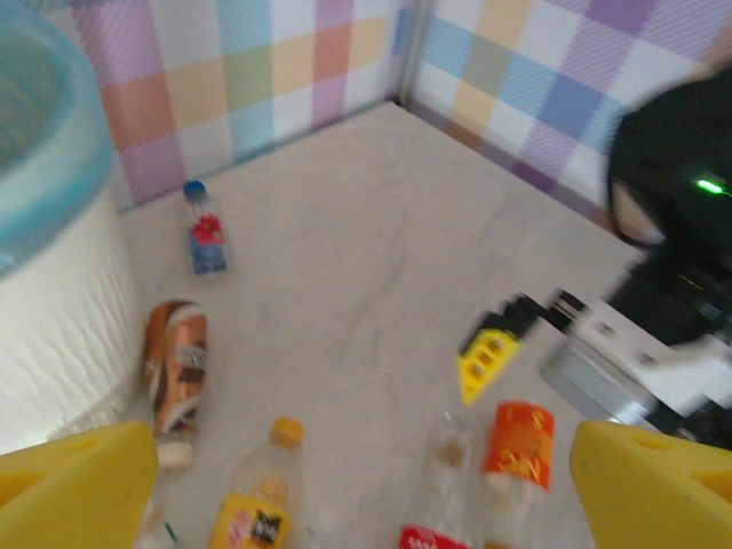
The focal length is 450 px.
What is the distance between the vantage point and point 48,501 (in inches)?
2.50

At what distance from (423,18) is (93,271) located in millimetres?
791

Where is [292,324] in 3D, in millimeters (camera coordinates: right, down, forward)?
(-82, 59, 548)

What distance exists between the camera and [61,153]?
0.851 feet

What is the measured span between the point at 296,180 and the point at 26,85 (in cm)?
42.5

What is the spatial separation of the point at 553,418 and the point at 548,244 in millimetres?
343

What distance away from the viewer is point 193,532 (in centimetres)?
39.2

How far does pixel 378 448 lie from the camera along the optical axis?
462mm

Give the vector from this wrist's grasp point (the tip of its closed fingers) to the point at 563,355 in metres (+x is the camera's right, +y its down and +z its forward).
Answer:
(0.089, 0.000, 0.105)

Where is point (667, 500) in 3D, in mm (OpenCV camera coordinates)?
(46, 33, 66)

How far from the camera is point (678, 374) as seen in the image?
186 millimetres

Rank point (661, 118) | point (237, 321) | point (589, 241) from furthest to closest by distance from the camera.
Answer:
point (589, 241)
point (237, 321)
point (661, 118)

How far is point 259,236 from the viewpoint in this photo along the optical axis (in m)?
0.64

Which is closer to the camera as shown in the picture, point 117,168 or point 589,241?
point 117,168

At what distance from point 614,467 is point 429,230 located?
0.62 meters

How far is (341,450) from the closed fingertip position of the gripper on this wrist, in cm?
39.1

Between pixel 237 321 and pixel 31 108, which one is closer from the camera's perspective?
pixel 31 108

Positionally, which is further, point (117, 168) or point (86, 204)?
point (117, 168)

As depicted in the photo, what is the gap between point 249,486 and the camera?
1.256ft

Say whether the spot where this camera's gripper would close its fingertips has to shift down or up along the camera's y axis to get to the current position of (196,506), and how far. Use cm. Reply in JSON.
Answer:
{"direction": "down", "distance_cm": 17.5}

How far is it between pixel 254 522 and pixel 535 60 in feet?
2.63

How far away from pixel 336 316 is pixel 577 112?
55.5 centimetres

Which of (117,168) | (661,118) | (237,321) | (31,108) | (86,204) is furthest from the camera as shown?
(117,168)

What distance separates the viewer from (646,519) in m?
0.07

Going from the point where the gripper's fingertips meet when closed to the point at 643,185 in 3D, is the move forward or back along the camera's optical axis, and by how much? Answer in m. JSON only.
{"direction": "forward", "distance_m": 0.108}

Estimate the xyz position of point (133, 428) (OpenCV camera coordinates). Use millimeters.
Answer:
(-44, 30, 86)

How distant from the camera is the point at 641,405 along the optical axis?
182 mm
